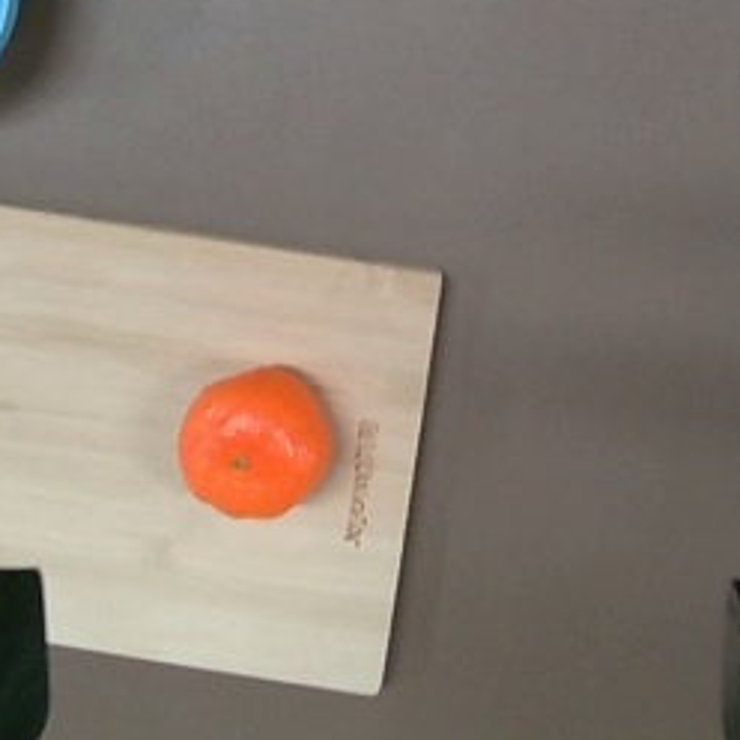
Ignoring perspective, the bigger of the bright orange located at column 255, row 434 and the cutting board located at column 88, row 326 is the cutting board.
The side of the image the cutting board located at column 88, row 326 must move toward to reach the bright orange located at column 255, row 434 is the right.
